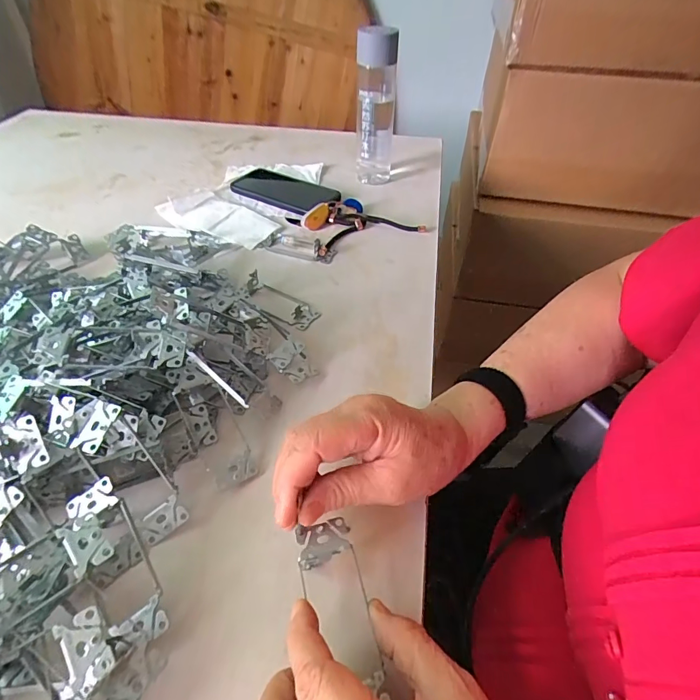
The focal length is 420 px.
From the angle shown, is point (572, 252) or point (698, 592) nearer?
point (698, 592)

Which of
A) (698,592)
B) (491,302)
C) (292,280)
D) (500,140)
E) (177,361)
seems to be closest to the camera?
(698,592)

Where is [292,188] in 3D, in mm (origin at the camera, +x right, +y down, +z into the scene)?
(-87, -244, 629)

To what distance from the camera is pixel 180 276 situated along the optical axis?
423mm

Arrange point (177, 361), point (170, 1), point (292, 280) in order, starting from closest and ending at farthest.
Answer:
point (177, 361) → point (292, 280) → point (170, 1)

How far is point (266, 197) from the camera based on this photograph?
0.62 meters

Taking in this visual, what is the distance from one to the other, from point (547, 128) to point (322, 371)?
1.859 ft

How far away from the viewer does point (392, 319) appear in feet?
1.50

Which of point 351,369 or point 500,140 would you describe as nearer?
point 351,369

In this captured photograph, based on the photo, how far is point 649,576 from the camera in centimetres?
18.9

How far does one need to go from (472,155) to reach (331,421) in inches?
34.07

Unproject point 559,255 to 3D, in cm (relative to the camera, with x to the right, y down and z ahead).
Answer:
(40.6, -18.3, 80.4)

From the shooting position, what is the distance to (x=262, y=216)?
583 millimetres

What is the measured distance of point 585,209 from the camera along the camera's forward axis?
0.75m

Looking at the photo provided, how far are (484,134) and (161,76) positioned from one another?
1.02m

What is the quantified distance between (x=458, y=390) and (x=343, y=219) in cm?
34.4

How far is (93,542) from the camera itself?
0.801 feet

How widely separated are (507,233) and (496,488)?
0.53m

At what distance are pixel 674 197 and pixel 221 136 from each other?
0.82m

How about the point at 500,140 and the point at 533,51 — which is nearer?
the point at 533,51

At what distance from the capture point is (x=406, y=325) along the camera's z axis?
0.45m

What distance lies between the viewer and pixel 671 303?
0.929 feet

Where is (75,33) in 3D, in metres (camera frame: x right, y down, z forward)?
(-0.792, -0.913, 1.199)
